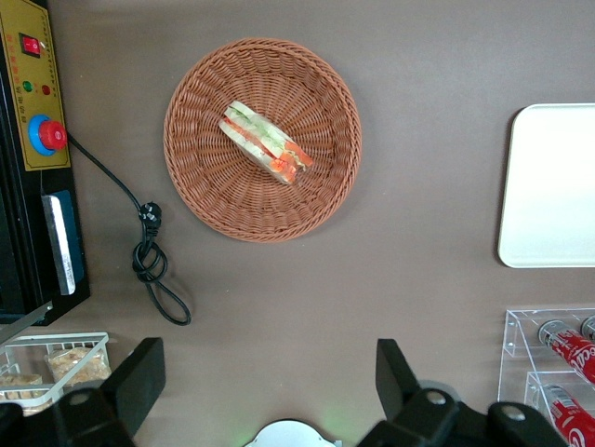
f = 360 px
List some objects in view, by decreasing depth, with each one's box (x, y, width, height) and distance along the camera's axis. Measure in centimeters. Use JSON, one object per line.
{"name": "clear acrylic organizer", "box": [497, 307, 98, 115], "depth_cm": 65.8}
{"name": "packaged bread", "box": [46, 347, 66, 39], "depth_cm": 65.6}
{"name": "black power cord", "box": [68, 133, 124, 193], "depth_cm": 63.3}
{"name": "white tray", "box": [498, 103, 97, 165], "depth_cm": 59.1}
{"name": "red soda can", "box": [538, 320, 57, 63], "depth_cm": 56.3}
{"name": "brown wicker basket", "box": [165, 38, 197, 204], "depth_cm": 54.9}
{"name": "red soda can", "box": [543, 385, 52, 62], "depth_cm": 53.6}
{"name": "wrapped sandwich", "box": [218, 101, 95, 83], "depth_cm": 47.6}

